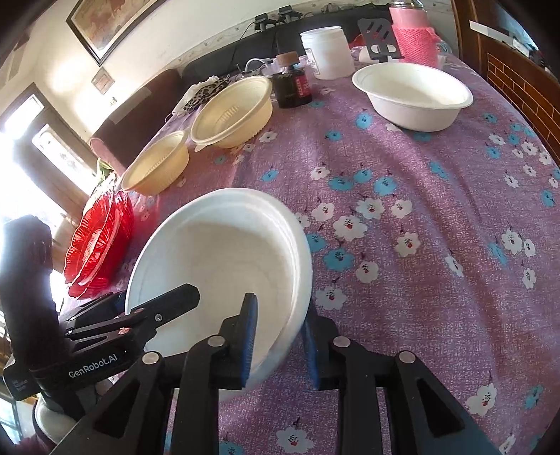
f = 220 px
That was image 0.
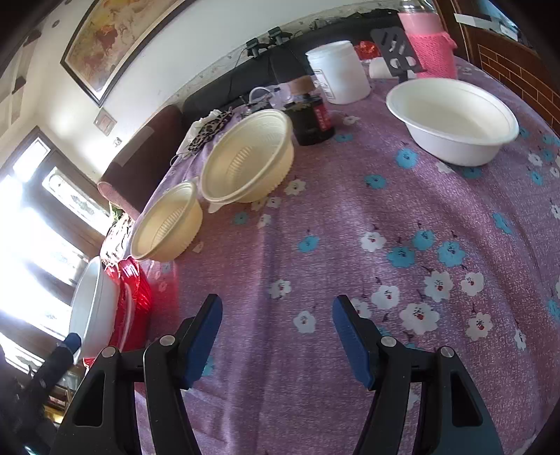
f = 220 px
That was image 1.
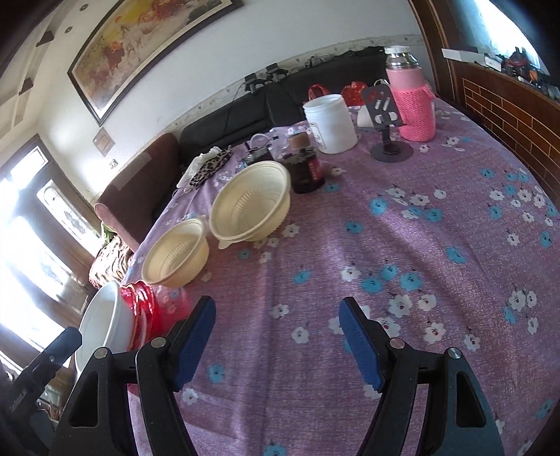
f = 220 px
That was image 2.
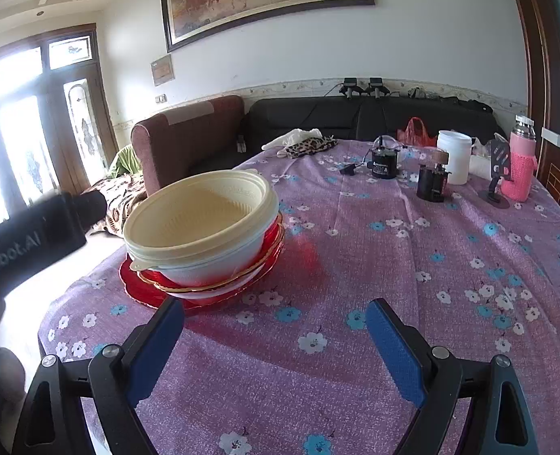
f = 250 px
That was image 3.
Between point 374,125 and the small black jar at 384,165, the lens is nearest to the small black jar at 384,165.
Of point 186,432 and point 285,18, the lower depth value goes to point 186,432.
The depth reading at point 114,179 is 215.2 centimetres.
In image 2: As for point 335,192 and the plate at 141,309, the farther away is point 335,192.
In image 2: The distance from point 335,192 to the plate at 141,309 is 32.5 centimetres.
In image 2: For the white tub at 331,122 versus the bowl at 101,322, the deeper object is the white tub.
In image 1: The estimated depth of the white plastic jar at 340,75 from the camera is 25.0 centimetres.
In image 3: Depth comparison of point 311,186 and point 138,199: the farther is point 138,199.
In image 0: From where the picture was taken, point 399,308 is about 12.1 centimetres away.
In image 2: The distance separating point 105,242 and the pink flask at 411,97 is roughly 311.2 centimetres.
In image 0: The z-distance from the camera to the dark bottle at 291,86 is 27.7 centimetres.
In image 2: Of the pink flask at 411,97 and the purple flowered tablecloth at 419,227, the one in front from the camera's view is the purple flowered tablecloth.
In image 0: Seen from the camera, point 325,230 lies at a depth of 17.4 centimetres.
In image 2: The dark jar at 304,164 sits 30.5 centimetres from the camera.
